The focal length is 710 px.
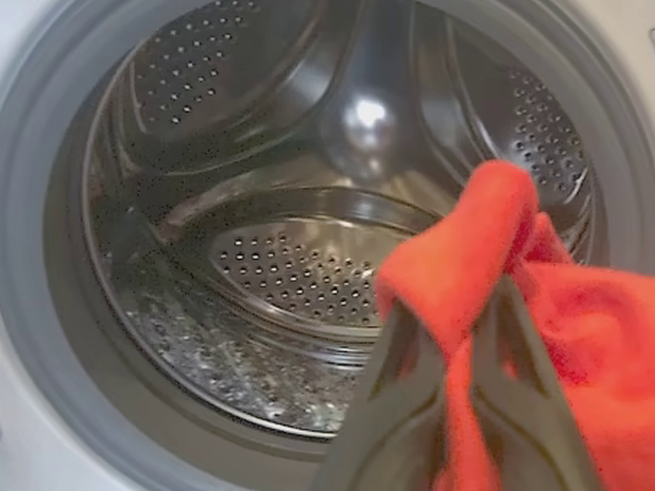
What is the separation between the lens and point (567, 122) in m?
0.32

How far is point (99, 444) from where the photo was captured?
420 mm

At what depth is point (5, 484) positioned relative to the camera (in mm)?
439

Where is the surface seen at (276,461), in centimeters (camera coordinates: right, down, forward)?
(-2.8, 12.9, 44.7)

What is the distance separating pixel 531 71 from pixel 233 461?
0.913 feet

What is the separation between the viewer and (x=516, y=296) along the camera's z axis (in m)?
0.09

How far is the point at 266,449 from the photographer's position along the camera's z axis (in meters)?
0.45

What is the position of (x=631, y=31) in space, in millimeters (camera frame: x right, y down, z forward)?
(133, -96, 295)

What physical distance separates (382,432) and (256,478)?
1.233ft

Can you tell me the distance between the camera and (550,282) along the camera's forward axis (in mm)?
101

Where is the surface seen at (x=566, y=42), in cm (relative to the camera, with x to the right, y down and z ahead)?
(10.4, -9.0, 30.0)

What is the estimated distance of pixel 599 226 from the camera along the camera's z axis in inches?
13.45

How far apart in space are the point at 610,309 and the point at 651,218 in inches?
10.34

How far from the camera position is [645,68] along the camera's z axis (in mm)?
301

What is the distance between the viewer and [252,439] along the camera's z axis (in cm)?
45.4
